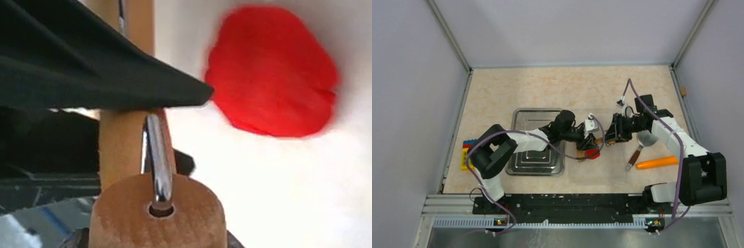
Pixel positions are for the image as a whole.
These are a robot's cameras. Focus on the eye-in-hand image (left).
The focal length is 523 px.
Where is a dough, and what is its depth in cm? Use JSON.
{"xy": [271, 72], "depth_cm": 22.2}
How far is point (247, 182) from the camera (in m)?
0.280
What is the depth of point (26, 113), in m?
0.196
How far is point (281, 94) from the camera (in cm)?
22.4
